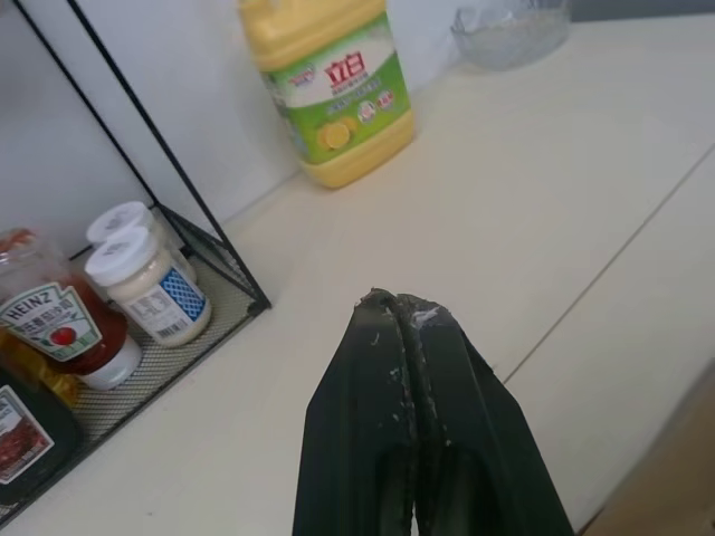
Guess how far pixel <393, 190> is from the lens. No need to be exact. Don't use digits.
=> four hundred eighty-one millimetres
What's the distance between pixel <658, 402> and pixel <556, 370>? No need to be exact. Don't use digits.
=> fifty-two millimetres
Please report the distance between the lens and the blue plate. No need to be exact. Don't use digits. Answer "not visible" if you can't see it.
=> not visible
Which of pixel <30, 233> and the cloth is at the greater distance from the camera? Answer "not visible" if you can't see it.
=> not visible
